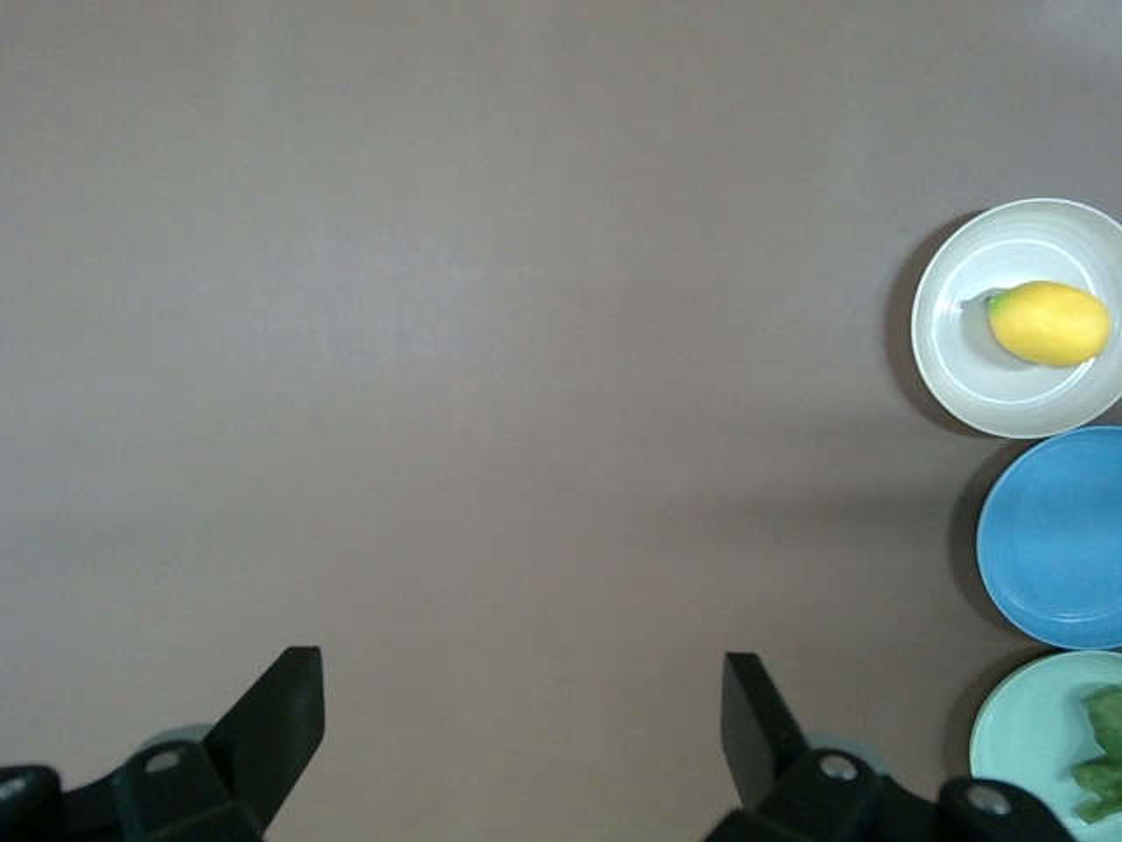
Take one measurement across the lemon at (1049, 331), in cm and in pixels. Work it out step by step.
Real span ~ 6.6 cm
Edges: (1049, 281), (1049, 365)
Apparent span = 365 - 281 = 84 px
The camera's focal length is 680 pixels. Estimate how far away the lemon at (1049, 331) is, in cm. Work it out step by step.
Depth = focal length * real span / apparent span = 680 * 6.6 / 84 = 53.4 cm
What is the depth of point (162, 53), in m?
0.586
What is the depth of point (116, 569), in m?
0.641
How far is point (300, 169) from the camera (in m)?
0.593
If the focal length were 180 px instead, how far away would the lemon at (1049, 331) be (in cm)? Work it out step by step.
Depth = focal length * real span / apparent span = 180 * 6.6 / 84 = 14.1 cm
